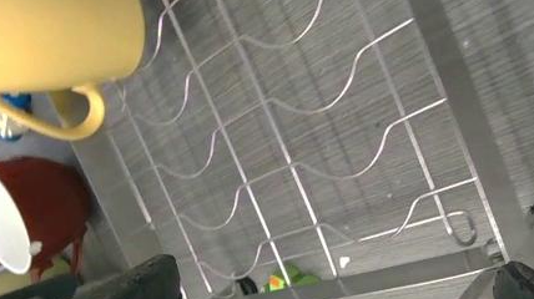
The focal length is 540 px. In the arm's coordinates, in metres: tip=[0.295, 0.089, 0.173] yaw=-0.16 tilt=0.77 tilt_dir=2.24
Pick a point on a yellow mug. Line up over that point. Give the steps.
Yellow mug: at (20, 18)
Going straight down, the gripper lands at: (527, 139)
Offset right in the image ≈ -0.231 m
Offset up in the image ≈ 0.057 m
Image right, in the arm's axes = (cos(yaw), sin(yaw)) = (cos(-0.16), sin(-0.16)) = (0.987, -0.159)
Image up, in the arm's axes = (-sin(yaw), cos(yaw)) = (0.159, 0.987)
Move = offset right × image right + offset up × image up = -0.231 × (0.987, -0.159) + 0.057 × (0.159, 0.987) = (-0.219, 0.093) m
Target = tip + move = (0.295, 0.089) + (-0.219, 0.093) = (0.076, 0.182) m
Distance to move = √((-0.219)² + 0.093²) = 0.238 m
Lined up already (within 0.02 m)? 0.238 ≥ 0.02, so no
